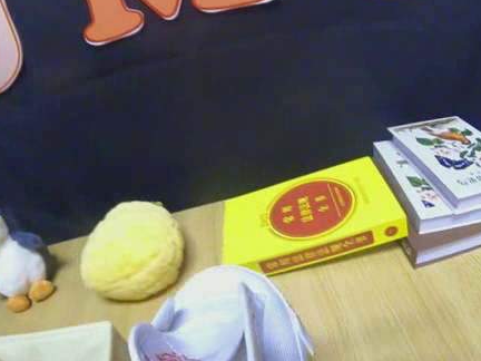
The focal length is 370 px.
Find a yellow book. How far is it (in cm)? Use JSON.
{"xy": [310, 220], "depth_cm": 50.5}
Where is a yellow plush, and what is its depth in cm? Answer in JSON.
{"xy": [131, 256], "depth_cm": 47.2}
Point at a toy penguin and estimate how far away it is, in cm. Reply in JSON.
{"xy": [8, 251], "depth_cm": 52.9}
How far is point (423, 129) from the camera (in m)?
0.575
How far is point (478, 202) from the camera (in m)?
0.420
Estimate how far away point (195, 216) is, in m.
0.675
